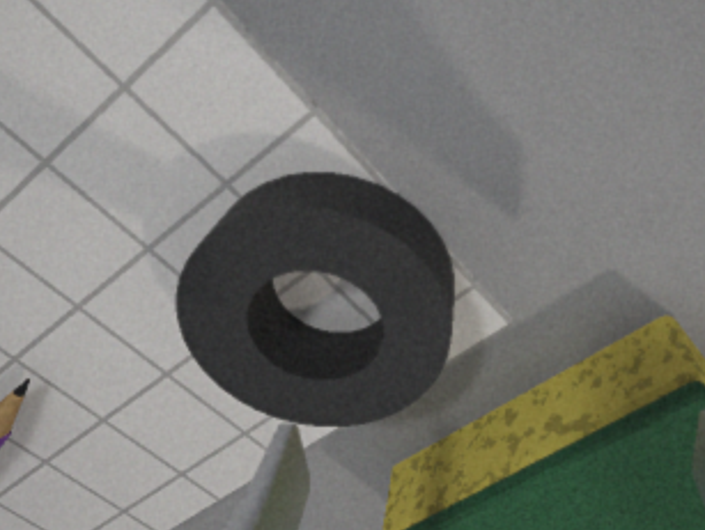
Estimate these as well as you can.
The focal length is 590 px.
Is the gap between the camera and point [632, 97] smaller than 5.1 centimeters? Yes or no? no
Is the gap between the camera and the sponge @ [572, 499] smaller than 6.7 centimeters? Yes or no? no
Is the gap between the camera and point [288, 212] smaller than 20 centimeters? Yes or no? yes
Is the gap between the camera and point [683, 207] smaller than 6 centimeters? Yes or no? no
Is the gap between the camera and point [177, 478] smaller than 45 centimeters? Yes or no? yes
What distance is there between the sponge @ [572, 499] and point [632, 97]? 4.0 inches
